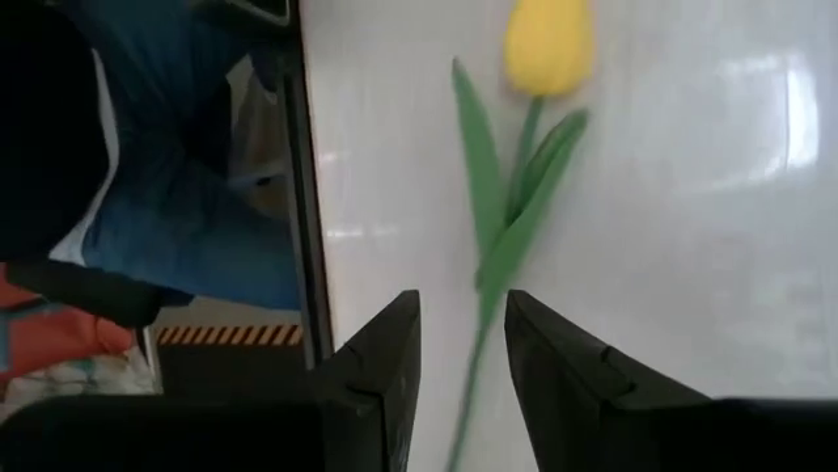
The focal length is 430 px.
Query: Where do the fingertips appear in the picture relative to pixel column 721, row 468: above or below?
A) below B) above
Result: B)
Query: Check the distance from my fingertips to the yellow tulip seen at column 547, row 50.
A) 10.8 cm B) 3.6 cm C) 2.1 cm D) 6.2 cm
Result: A)
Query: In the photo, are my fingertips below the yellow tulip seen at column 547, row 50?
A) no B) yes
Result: B)
